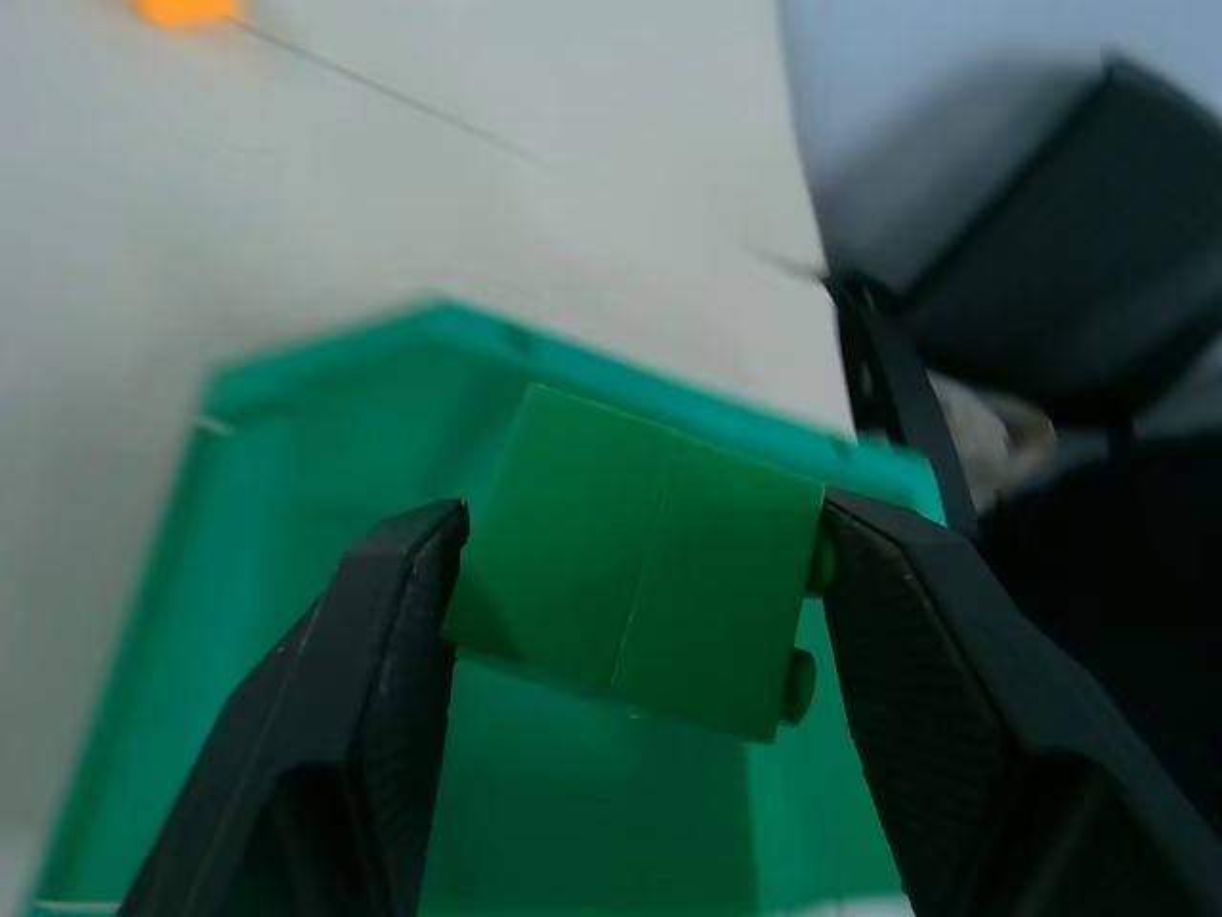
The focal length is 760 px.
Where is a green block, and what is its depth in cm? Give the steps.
Position in the image: (642, 583)
Edge pixels: (601, 697), (683, 433)
Apparent span = √((683 - 601)² + (697 - 433)²) = 276 px
Real span ≈ 3.3 cm
Depth = focal length × real span / apparent span = 760 × 3.3 / 276 = 9.1 cm
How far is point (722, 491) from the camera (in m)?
0.093
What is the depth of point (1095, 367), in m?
0.859
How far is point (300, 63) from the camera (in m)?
0.301
